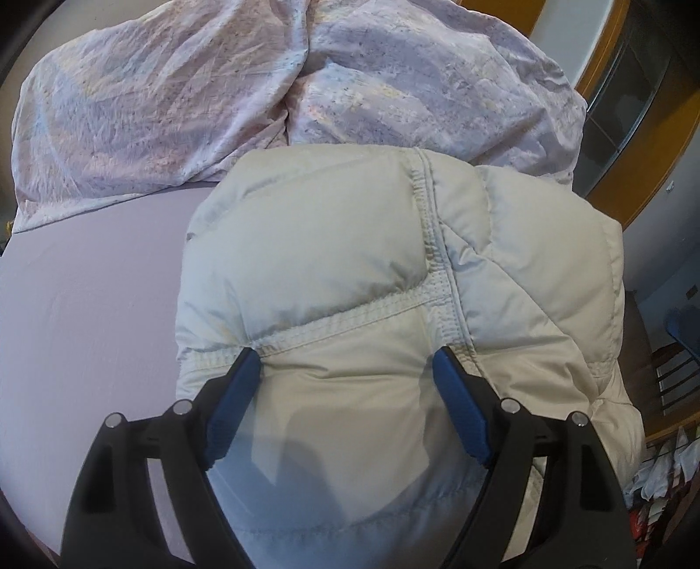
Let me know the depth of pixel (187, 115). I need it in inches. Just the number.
9.2

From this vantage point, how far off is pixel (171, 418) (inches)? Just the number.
2.5

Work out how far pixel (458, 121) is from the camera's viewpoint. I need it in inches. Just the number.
11.3

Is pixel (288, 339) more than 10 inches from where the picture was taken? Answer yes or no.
no

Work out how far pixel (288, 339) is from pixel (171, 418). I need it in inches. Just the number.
2.6

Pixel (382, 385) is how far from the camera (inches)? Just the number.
4.5

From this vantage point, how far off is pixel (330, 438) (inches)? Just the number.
4.0

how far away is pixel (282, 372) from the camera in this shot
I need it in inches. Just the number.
4.6

